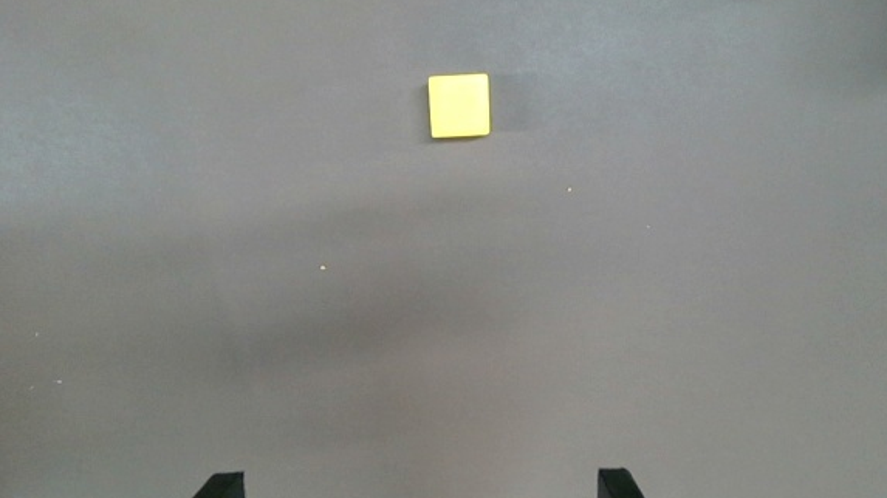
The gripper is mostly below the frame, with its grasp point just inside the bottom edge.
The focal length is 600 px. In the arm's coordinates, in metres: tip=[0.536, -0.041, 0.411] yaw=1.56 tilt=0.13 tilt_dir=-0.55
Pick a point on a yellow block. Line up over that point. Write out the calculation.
Yellow block: pixel (460, 105)
Where the gripper would land: (475, 227)
Gap right in the image ~ -0.011 m
Gap up in the image ~ 0.111 m
Image right, in the arm's axes = (cos(yaw), sin(yaw)) = (cos(1.56), sin(1.56)) = (0.011, 1.000)
Image up, in the arm's axes = (-sin(yaw), cos(yaw)) = (-1.000, 0.011)
Move = gap right * image right + gap up * image up = -0.011 * (0.011, 1.000) + 0.111 * (-1.000, 0.011) = (-0.111, -0.010) m
New position = tip + move = (0.536, -0.041) + (-0.111, -0.010) = (0.425, -0.051) m
Distance to move = sqrt((-0.111)**2 + (-0.010)**2) = 0.111 m
Lined up before moving (within 0.02 m)? 0.111 >= 0.02, so no
